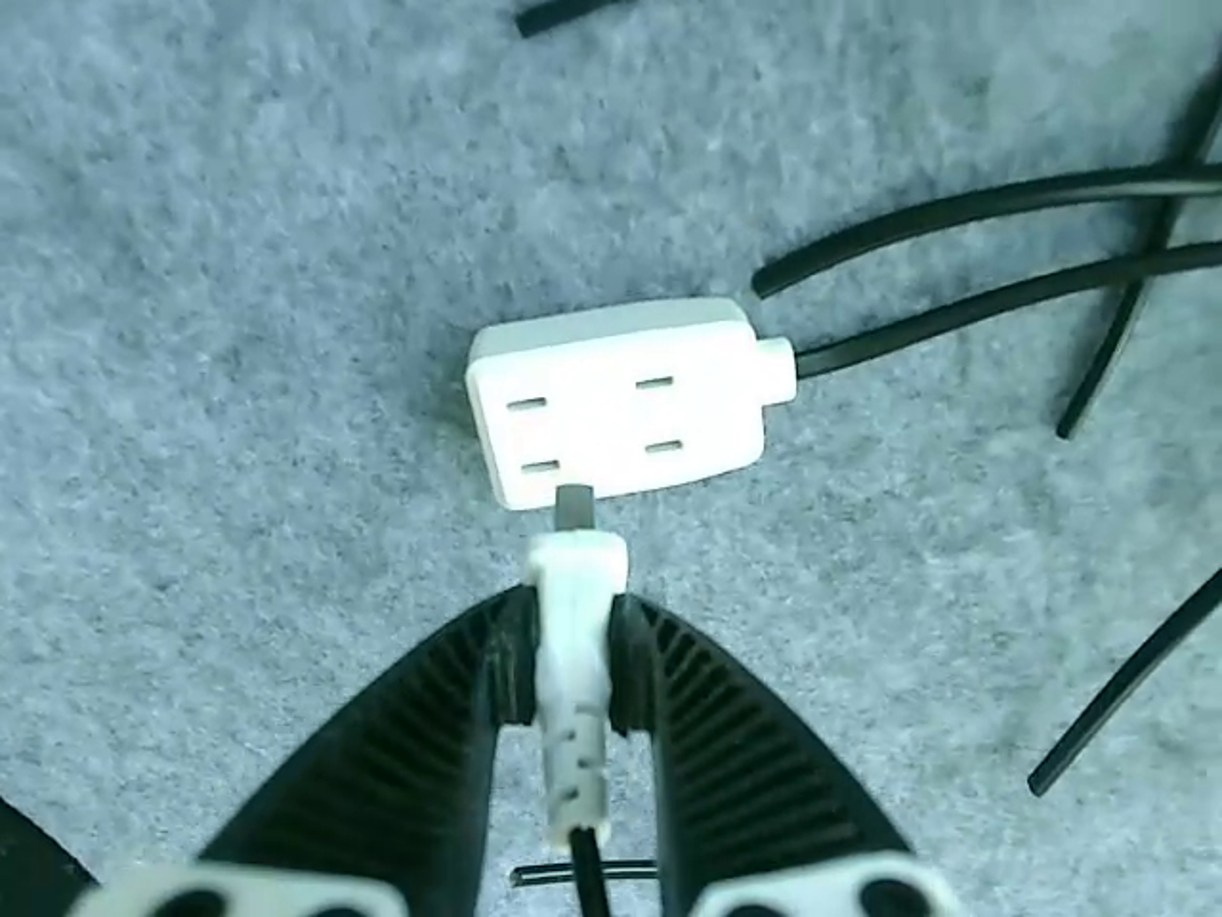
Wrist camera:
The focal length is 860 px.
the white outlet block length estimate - 5.8 cm.
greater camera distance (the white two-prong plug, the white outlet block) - The white outlet block.
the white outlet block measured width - 3.4 cm.
